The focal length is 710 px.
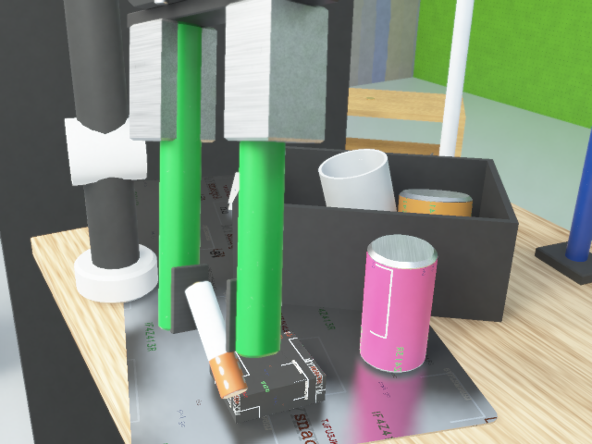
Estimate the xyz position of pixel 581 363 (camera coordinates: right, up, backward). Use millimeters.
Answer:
(288, -143, -714)

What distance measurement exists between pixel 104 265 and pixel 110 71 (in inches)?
8.47

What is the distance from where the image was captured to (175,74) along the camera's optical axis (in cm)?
27.1

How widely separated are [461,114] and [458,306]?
1.126 metres

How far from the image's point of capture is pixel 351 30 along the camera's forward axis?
1.400 metres

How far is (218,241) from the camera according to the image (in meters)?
0.940

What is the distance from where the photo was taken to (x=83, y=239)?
3.090 ft

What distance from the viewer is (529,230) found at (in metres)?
1.003

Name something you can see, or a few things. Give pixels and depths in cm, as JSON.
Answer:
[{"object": "box", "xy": [277, 382], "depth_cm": 62.4}, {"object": "can", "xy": [435, 202], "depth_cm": 79.2}, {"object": "battery", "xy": [215, 339], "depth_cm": 26.5}]

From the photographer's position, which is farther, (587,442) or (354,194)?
(354,194)

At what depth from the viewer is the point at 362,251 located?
76.2 centimetres

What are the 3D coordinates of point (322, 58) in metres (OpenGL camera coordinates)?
(0.009, 0.055, -0.239)

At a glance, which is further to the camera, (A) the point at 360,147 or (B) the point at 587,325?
(A) the point at 360,147

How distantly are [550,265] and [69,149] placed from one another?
59.9cm

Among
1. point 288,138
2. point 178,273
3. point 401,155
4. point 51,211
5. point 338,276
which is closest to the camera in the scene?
point 288,138

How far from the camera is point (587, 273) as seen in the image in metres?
0.859

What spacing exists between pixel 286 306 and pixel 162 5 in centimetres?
56.2

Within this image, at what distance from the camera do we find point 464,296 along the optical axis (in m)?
0.770
